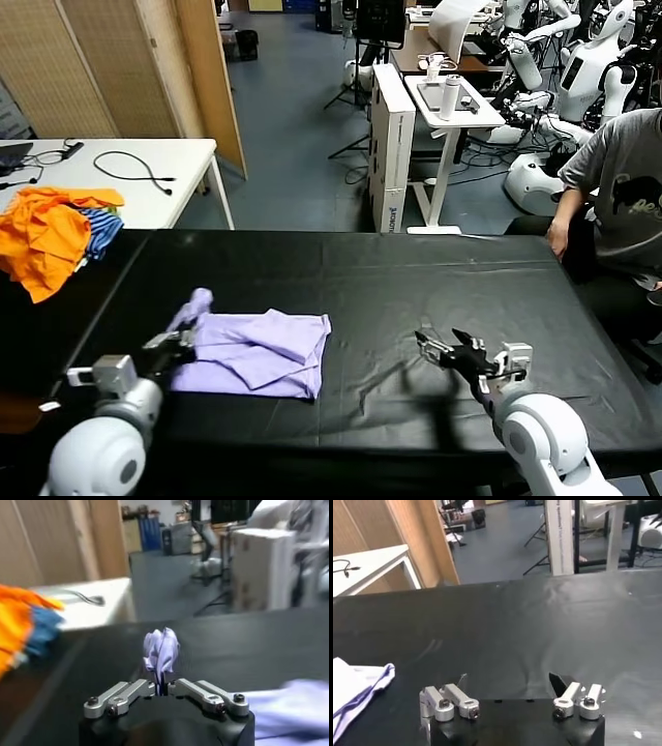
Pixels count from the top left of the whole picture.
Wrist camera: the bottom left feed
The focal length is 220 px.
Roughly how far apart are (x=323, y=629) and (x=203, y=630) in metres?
0.258

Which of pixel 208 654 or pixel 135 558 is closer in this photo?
pixel 208 654

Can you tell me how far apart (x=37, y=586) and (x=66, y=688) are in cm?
186.6

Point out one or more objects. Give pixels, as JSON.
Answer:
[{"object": "fabric", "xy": [161, 653]}]

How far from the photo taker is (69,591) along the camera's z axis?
1071 millimetres

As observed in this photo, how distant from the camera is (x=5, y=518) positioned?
5.509 ft

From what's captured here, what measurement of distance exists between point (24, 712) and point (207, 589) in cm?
306.9

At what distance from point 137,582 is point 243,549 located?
2.759m

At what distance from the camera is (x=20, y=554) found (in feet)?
5.916

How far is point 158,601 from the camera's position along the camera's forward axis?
10.088ft

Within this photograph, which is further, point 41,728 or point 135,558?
point 135,558

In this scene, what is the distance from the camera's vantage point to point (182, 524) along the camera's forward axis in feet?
18.759

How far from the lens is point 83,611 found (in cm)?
79.0

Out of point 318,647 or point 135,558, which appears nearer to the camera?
point 318,647

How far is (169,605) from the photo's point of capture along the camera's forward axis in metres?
2.898

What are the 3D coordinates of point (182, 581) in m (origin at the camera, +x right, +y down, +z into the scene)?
(0.306, -0.720, 3.830)

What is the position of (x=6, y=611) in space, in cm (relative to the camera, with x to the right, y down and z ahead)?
(-40.4, -3.0, 53.4)

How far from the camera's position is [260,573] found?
1.385 metres
